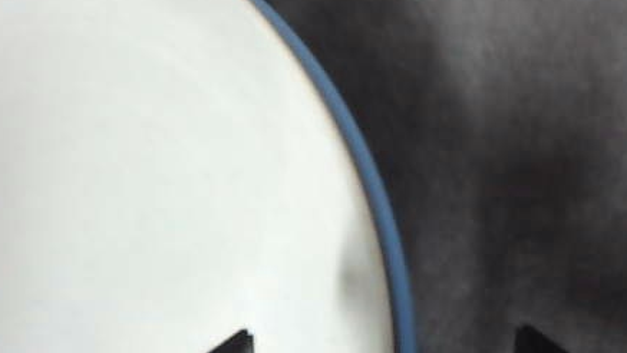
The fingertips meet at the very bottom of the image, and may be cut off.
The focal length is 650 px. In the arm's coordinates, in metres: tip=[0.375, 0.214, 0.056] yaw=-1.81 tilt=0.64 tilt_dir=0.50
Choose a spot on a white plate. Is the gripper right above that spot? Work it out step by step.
White plate: pixel (98, 182)
Where the gripper would land: (389, 349)
Error right in the picture ≈ -0.084 m
Error up in the picture ≈ 0.035 m
Picture right, in the arm's axes = (cos(yaw), sin(yaw)) = (cos(-1.81), sin(-1.81)) = (-0.237, -0.972)
Picture up, in the arm's axes = (-sin(yaw), cos(yaw)) = (0.972, -0.237)
Move = error right × picture right + error up × picture up = -0.084 × (-0.237, -0.972) + 0.035 × (0.972, -0.237) = (0.054, 0.073) m
New position = tip + move = (0.375, 0.214) + (0.054, 0.073) = (0.429, 0.287) m
Length of the move = √(0.054² + 0.073²) = 0.091 m
Lined up (within 0.02 m)? 0.091 ≥ 0.02, so no
